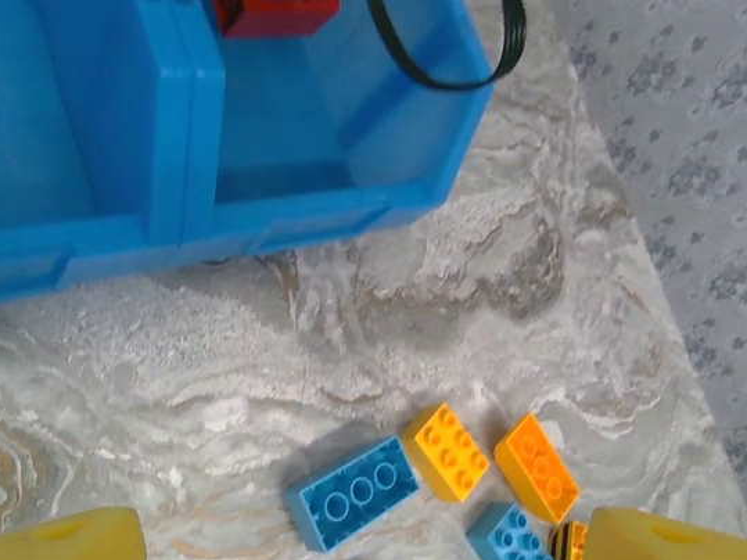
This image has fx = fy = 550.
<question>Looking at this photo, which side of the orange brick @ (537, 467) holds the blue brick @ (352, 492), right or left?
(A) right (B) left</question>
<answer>(B) left</answer>
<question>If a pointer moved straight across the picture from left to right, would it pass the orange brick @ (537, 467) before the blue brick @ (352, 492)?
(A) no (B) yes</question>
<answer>(A) no</answer>
